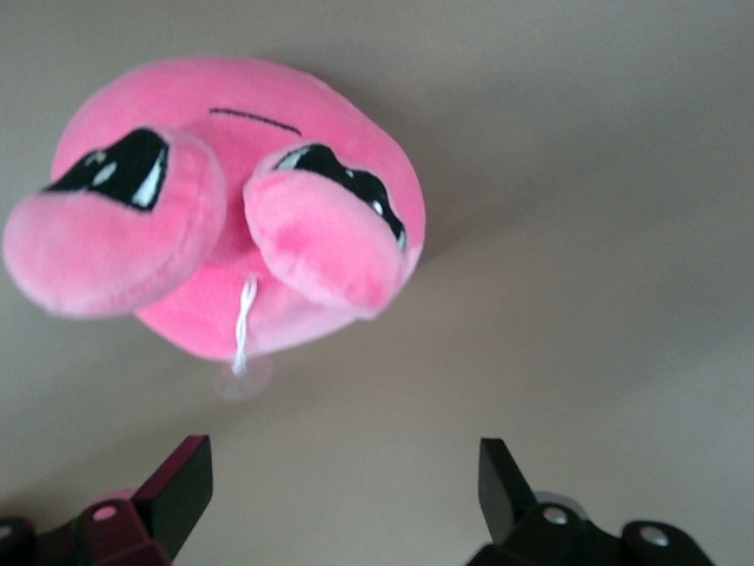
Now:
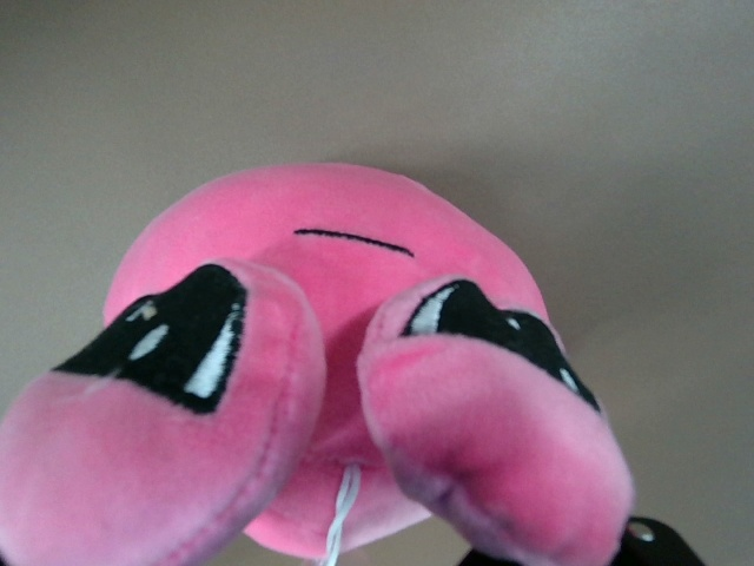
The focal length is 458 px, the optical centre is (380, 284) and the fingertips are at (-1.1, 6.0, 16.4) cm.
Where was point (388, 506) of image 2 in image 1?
[280, 313]
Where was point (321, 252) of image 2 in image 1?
[228, 127]
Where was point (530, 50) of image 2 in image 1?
out of view
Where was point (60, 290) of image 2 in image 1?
[7, 155]
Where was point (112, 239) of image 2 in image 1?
[54, 112]
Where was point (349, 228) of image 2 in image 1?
[252, 110]
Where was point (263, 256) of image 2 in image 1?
[184, 127]
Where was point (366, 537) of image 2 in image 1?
[269, 338]
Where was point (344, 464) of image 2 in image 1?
[245, 276]
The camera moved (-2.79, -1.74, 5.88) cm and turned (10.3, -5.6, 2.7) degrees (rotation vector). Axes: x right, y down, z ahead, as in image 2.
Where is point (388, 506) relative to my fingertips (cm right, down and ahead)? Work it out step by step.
Match in image 1: (280, 313)
Lens distortion: small
Without the rotation = (280, 313) rotated by (-10.3, 5.6, -2.7) degrees = (327, 400)
Shift in y = 400 − 506 = -106 px
Pixels from centre = 400 − 284 = 116 px
Depth = (focal length × move down − pixels from centre × move ahead) ÷ shift = (458 × (-1.74) − 116 × 5.88) ÷ (-106) = (-796.92 − 682.08) ÷ (-106) = -1479 ÷ (-106) = 14.0 cm
Right of the camera = (x − centre x) × depth ÷ focal length = (388 − 380) × 14.0 ÷ 458 = 0.2 cm
Down from the camera = (y − centre y) × depth ÷ focal length = (506 − 284) × 14.0 ÷ 458 = 6.8 cm
From the fingertips = (right, down, depth) − fingertips = (0.2, 6.8, 14.0) − (-1.1, 6.0, 16.4) = (1.3, 0.8, -2.4) cm
Would the fingertips close on that exact spot? yes
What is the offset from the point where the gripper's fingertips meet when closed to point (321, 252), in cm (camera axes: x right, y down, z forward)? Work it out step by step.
Match in image 1: (228, 127)
Lens distortion: small
Without the rotation = (228, 127) rotated by (-10.3, 5.6, -2.7) degrees = (277, 223)
Shift in x = 277 − 321 = -44 px
Pixels from centre = 277 − 380 = -103 px
Depth = (focal length × move right − pixels from centre × move ahead) ÷ shift = (458 × (-2.79) − (-103) × 5.88) ÷ (-44) = (-1277.82 − (-605.64)) ÷ (-44) = -672.18 ÷ (-44) = 15.3 cm
Right of the camera = (x − centre x) × depth ÷ focal length = (321 − 380) × 15.3 ÷ 458 = -2.0 cm
Down from the camera = (y − centre y) × depth ÷ focal length = (252 − 284) × 15.3 ÷ 458 = -1.1 cm
From the fingertips = (right, down, depth) − fingertips = (-2.0, -1.1, 15.3) − (-1.1, 6.0, 16.4) = (-0.9, -7.1, -1.1) cm
Would the fingertips close on that exact spot? no
